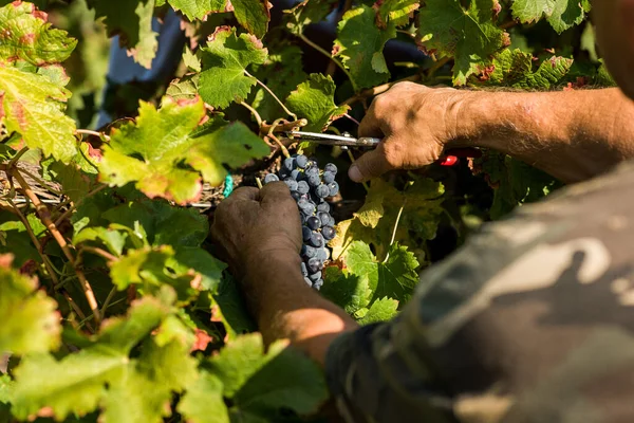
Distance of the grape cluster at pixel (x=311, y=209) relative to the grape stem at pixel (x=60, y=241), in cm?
24.8 centimetres
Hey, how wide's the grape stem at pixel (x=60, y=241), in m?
0.007 metres
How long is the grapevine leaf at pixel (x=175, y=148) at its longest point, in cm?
13.4 centimetres
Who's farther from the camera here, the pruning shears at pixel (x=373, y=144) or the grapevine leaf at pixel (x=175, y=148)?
the pruning shears
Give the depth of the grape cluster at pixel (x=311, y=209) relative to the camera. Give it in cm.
107.5 centimetres
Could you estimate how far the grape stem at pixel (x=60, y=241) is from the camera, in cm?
95.8 centimetres
